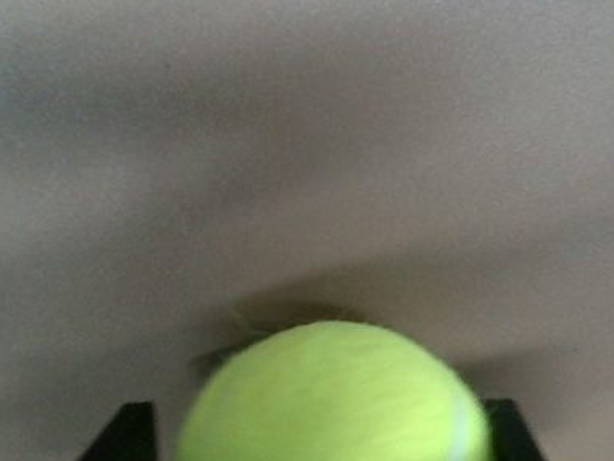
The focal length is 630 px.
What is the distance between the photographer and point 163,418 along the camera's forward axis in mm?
170

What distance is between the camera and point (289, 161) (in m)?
0.14

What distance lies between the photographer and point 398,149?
140 mm

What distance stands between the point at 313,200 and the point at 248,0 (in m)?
0.05

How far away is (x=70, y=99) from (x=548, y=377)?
0.14m

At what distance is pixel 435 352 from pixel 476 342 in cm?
1.1

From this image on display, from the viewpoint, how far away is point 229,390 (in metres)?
0.13

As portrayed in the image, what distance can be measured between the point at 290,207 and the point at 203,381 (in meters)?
0.05

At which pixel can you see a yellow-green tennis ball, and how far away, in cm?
(334,447), 11.5 cm

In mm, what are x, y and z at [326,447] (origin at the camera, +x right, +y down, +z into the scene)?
(4, 39, 115)

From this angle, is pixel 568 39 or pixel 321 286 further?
pixel 321 286

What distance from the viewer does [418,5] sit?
0.13m

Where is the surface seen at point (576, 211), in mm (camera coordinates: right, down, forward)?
(65, -4, 145)

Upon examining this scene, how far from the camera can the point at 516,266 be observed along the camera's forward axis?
0.15 meters

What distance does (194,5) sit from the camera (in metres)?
0.13

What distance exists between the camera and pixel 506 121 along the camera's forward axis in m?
0.14

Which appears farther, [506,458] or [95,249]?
[95,249]
